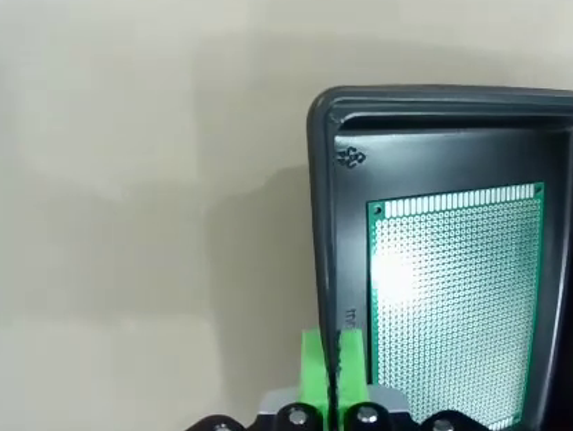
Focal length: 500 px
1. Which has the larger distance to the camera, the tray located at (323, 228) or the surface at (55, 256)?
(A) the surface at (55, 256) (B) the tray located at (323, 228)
(A) the surface at (55, 256)
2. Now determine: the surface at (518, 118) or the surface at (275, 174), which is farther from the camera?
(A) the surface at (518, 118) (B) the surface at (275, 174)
(B) the surface at (275, 174)
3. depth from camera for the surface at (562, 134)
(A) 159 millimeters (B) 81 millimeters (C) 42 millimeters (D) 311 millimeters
(A) 159 millimeters
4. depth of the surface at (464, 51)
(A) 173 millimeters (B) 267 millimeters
(A) 173 millimeters
